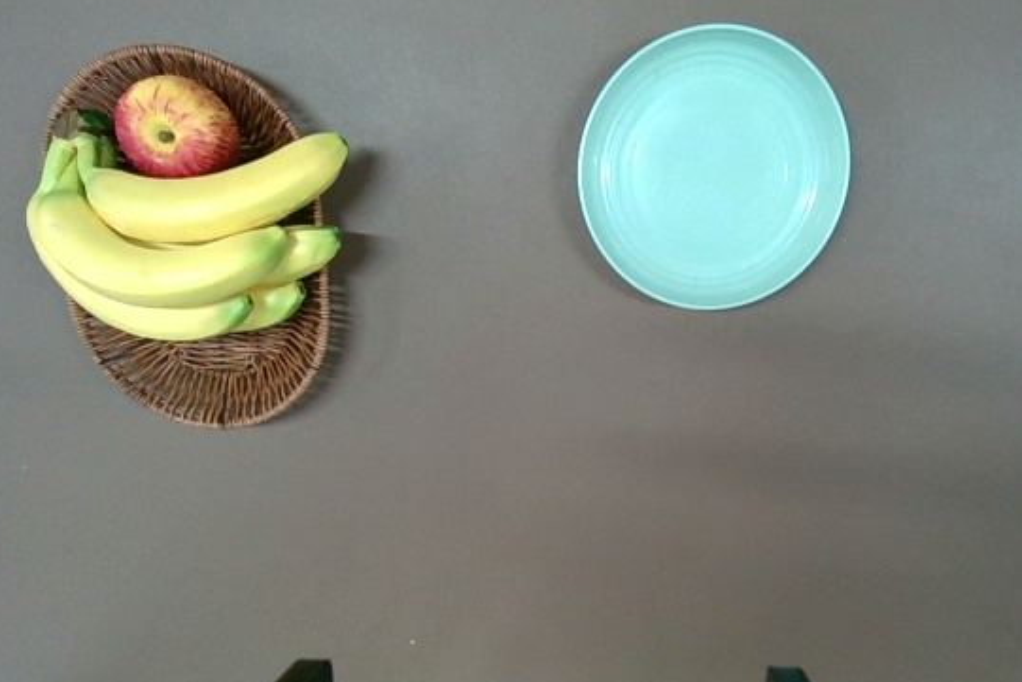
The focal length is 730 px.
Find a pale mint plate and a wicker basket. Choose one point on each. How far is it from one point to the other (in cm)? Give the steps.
Pale mint plate: pixel (715, 165), depth ~ 55.0 cm
Wicker basket: pixel (214, 367), depth ~ 59.9 cm
Gap across the image ~ 43.0 cm
Depth gap = 59.9 - 55.0 = 4.9 cm
Total distance = sqrt(gap across the image**2 + depth gap**2) = sqrt(43.0**2 + 4.9**2) = 43.3 cm
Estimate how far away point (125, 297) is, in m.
0.486
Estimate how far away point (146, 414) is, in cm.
62.4
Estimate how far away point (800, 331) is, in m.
0.592
